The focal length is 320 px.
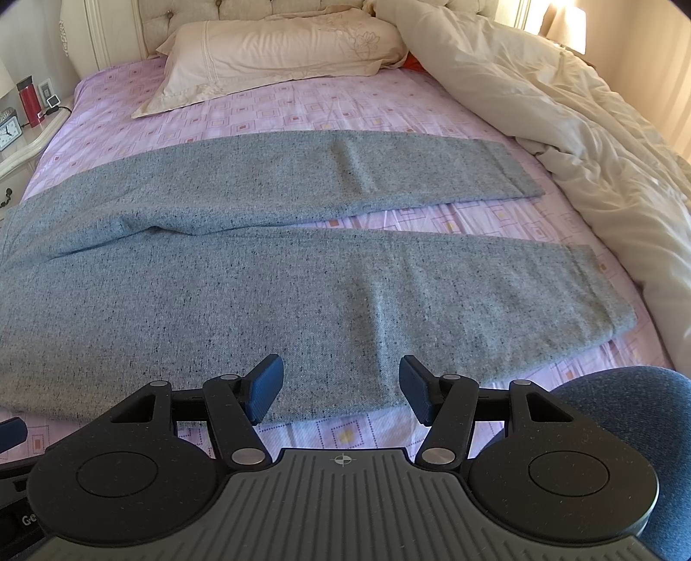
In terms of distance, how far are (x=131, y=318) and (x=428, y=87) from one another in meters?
0.70

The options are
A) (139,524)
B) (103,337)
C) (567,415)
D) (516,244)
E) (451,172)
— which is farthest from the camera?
(451,172)

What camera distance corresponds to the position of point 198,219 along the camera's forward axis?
0.28 m

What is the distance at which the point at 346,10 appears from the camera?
725 mm

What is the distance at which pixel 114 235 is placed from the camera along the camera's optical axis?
0.896 feet

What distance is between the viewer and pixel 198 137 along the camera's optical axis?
419 millimetres

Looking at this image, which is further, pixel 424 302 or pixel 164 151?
pixel 164 151

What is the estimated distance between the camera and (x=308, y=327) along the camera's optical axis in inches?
9.80

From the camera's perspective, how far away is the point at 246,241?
0.29 m

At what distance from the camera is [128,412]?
0.07 meters

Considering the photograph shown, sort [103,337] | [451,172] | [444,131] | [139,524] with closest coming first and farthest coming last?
[139,524], [103,337], [451,172], [444,131]

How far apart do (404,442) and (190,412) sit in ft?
0.54

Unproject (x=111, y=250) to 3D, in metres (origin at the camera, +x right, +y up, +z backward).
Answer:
(-0.242, 0.041, -0.271)

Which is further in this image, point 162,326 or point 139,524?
point 162,326

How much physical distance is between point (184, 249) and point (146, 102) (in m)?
0.50

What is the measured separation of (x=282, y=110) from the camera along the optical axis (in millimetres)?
473

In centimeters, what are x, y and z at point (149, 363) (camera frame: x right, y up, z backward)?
(-15.6, -5.7, -22.1)

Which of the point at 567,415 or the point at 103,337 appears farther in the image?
the point at 103,337

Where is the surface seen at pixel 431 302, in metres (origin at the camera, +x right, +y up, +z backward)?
(0.071, -0.009, -0.267)

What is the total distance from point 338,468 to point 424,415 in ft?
0.15

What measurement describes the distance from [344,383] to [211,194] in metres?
0.25

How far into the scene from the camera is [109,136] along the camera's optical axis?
44.4cm

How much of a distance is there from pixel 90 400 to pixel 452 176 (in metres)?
0.46
